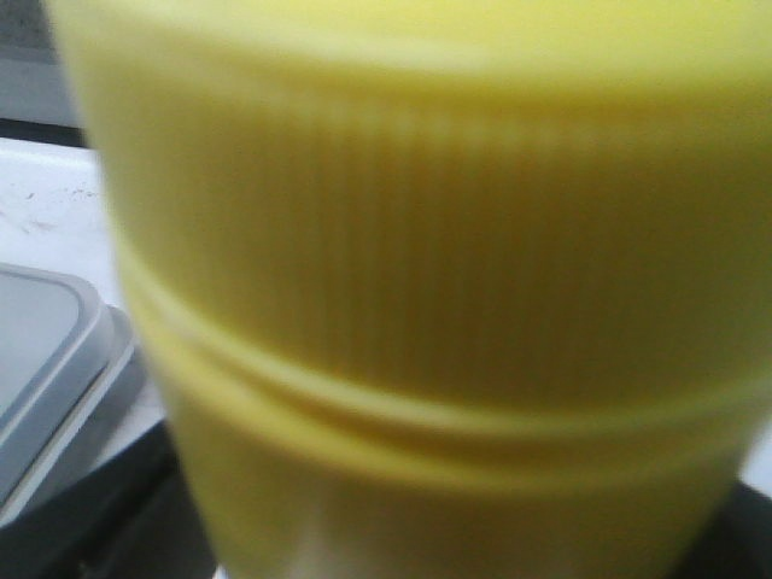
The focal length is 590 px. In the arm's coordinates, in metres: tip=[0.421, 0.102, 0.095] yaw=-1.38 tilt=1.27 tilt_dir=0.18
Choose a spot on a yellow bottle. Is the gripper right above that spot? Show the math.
Yellow bottle: pixel (443, 244)
Spot straight below the gripper: (397, 438)
Offset right in the picture ≈ 0.004 m
Offset up in the picture ≈ -0.016 m (as if seen from straight overhead; perspective puts the point's pixel above the landing spot)
Picture right, in the arm's axes = (cos(yaw), sin(yaw)) = (cos(-1.38), sin(-1.38)) = (0.190, -0.982)
Picture up, in the arm's axes = (-sin(yaw), cos(yaw)) = (0.982, 0.190)
Move = offset right × picture right + offset up × picture up = 0.004 × (0.190, -0.982) + (-0.016) × (0.982, 0.190) = (-0.015, -0.007) m
New position = tip + move = (0.421, 0.102) + (-0.015, -0.007) = (0.406, 0.095) m
Length of the move = √((-0.015)² + (-0.007)²) = 0.017 m
Lined up (within 0.02 m)? 0.017 < 0.02, so yes
